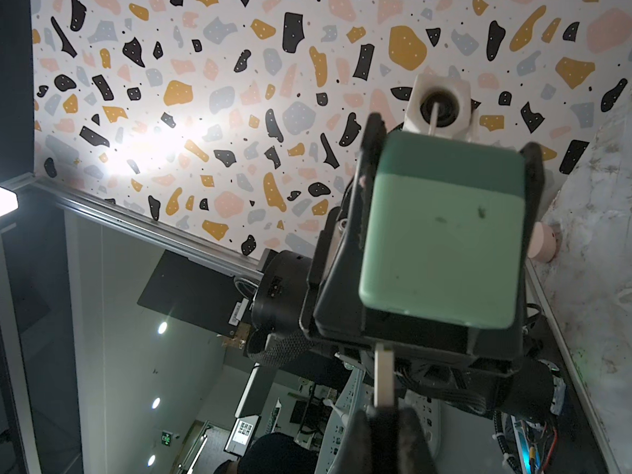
**Question:** Say the depth of the silver USB plug at pixel (383, 372).
**Answer:** 0.103 m

**Question:** How far back from the lens is pixel (354, 458)?
**Answer:** 0.077 m

**Question:** For this image, is the camera closer to pixel (424, 158) or not, when compared with pixel (217, 279)? Answer yes or no.
**Answer:** Yes

